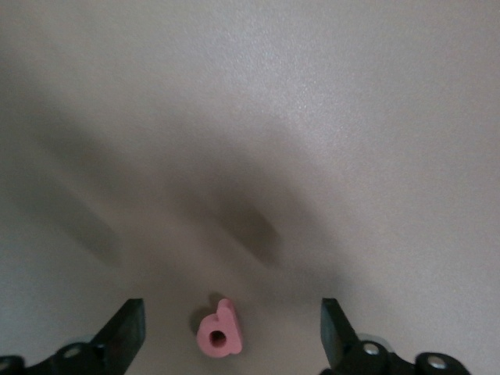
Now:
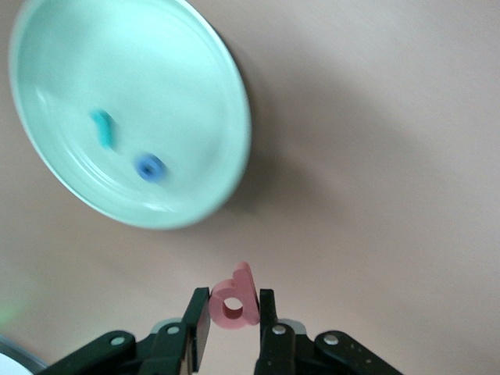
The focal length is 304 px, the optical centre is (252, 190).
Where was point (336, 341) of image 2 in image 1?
on the gripper
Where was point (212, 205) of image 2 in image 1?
out of view
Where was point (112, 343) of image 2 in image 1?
on the gripper
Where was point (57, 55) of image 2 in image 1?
out of view
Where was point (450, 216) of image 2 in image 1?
[222, 108]
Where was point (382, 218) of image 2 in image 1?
[121, 96]
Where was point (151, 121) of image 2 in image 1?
out of view
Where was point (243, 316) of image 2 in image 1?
moved
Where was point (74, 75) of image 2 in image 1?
out of view
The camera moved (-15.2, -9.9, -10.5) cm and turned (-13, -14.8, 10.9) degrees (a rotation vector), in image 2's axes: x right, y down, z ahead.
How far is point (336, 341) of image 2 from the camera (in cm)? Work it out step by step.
In image 1: it moves with the camera, so can't triangulate
Depth ≈ 10.6 cm
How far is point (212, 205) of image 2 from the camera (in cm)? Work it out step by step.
In image 1: out of view, so can't triangulate
Depth ≈ 26.0 cm
